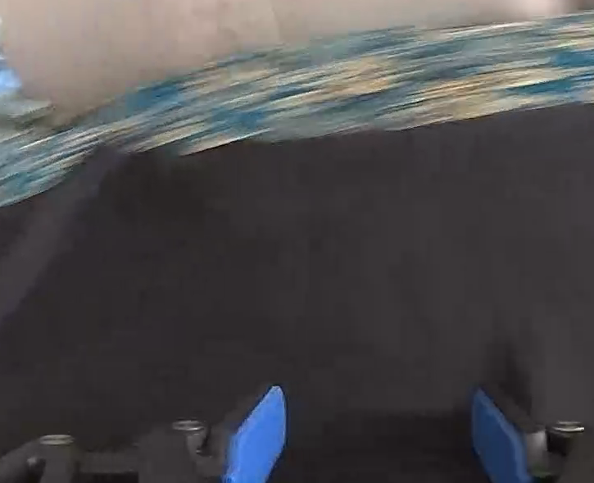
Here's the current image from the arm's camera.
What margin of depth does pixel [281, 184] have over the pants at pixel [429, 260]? Approximately 4.3 cm.
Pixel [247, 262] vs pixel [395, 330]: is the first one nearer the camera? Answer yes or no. no
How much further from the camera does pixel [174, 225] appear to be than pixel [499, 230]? About 6.2 cm.
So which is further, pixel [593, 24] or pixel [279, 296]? Pixel [593, 24] sits farther back.
